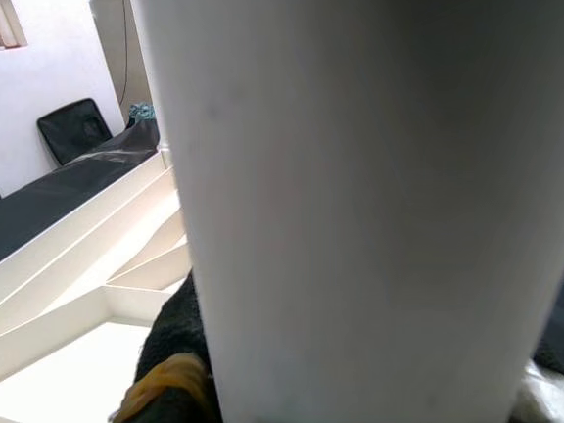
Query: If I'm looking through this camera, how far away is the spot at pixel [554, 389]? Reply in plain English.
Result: The spot at pixel [554, 389] has a depth from the camera of 2.5 inches.
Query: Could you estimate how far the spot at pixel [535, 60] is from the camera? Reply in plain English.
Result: In camera coordinates, the spot at pixel [535, 60] has a depth of 1.6 inches.
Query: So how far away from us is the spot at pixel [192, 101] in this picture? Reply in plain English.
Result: The depth of the spot at pixel [192, 101] is 1.9 inches.
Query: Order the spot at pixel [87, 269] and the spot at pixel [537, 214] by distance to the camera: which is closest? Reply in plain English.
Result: The spot at pixel [87, 269] and the spot at pixel [537, 214] differ in depth, and the closer of them is the spot at pixel [537, 214].
